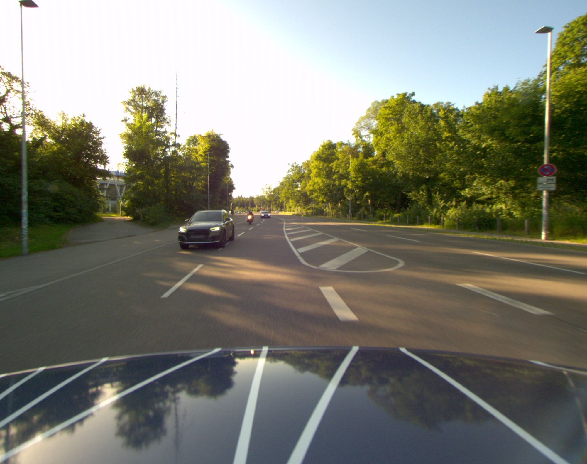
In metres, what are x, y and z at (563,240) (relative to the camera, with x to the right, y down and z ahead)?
(12.77, 0.31, 14.35)

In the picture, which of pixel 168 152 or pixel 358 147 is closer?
pixel 168 152

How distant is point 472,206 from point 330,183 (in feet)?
137

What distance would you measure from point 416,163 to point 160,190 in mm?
27503

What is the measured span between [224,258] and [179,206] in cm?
3404

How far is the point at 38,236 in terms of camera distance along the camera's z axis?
1400 cm

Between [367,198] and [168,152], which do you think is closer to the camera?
[168,152]

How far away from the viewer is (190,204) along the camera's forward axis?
3454 centimetres

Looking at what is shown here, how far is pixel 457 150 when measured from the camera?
2162 cm

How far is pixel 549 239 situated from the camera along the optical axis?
14744 millimetres

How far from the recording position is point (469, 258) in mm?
9085

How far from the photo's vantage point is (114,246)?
12.9 metres

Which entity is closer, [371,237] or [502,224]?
[371,237]

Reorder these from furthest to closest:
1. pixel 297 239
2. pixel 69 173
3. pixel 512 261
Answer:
pixel 69 173, pixel 297 239, pixel 512 261

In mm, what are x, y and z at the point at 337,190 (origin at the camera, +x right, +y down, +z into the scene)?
(7628, -7719, 49277)

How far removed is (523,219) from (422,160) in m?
10.0

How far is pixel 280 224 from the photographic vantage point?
94.5ft

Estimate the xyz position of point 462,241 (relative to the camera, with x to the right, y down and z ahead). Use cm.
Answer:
(768, 36, 1331)

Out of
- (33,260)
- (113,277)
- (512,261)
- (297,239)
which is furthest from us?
(297,239)

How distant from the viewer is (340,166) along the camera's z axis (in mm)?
50923

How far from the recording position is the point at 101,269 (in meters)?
7.79

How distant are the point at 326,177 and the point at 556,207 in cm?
4051

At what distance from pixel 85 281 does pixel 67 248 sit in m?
8.64
